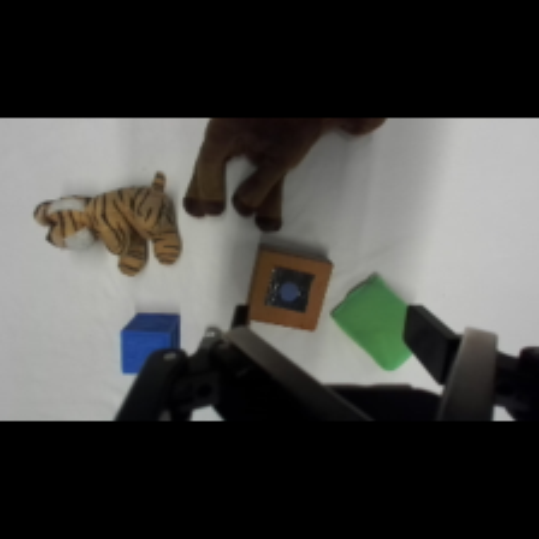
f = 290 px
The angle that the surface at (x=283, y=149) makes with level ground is 25°.
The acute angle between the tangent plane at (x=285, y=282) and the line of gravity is 89°.
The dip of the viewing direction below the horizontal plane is 77°.
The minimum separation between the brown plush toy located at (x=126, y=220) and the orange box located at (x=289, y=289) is 3.4 inches.
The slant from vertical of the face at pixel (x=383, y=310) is 54°.
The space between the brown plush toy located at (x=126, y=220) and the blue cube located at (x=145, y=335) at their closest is 2.2 inches.
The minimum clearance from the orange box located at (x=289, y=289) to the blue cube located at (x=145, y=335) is 3.5 inches.
